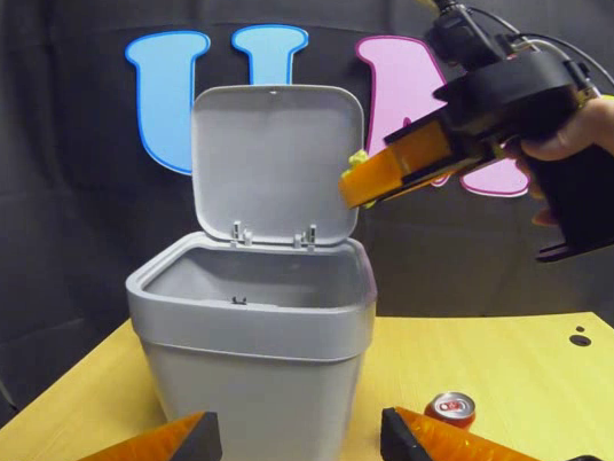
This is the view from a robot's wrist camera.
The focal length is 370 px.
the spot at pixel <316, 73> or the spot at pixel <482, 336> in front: spot at pixel <316, 73>
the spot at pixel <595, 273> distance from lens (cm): 71.9
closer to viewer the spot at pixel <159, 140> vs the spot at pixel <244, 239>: spot at pixel <244, 239>
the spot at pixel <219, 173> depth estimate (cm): 40.6
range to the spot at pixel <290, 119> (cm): 38.2
